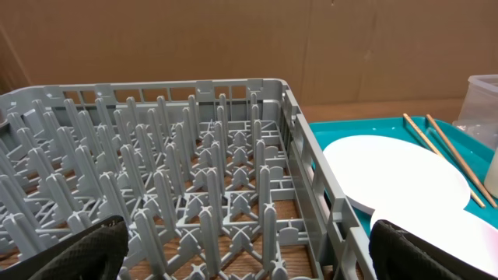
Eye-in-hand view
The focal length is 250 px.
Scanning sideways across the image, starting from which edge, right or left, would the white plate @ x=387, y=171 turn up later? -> left
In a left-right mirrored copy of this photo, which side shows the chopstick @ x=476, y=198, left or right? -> left
